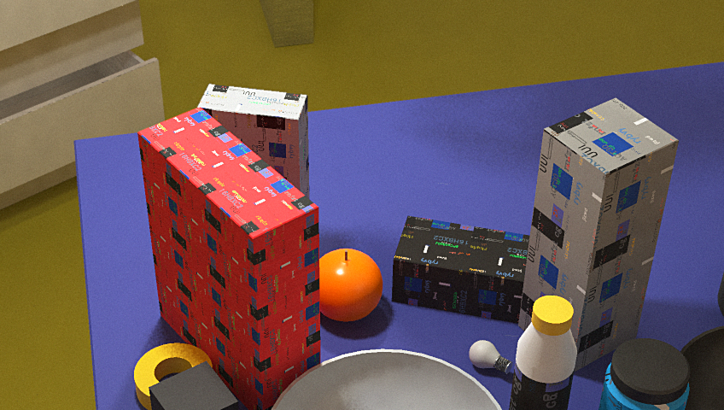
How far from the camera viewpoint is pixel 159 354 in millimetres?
1050

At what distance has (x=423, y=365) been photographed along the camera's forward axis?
3.311 ft

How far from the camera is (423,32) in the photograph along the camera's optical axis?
115.55 inches

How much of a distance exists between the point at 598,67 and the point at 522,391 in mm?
1964

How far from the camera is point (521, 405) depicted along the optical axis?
97.2 centimetres

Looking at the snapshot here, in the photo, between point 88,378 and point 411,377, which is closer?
point 411,377

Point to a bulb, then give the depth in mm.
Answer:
[488,357], 1053 mm

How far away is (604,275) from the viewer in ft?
3.300

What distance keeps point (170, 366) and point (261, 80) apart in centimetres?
176.3

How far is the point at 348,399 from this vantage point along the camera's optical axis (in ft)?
3.319

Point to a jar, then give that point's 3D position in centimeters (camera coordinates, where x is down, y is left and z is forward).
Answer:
(645, 377), at (12.7, -20.9, 91.2)

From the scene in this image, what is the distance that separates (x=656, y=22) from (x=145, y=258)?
2.086 meters

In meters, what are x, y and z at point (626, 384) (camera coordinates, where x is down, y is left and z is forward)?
(0.132, -0.194, 0.910)

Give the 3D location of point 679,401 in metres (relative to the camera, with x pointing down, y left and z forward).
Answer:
(0.145, -0.235, 0.919)

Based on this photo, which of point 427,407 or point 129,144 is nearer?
point 427,407

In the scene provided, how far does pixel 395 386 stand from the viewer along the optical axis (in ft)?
3.336

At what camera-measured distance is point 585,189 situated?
0.954 meters

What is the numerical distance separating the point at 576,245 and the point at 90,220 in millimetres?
492
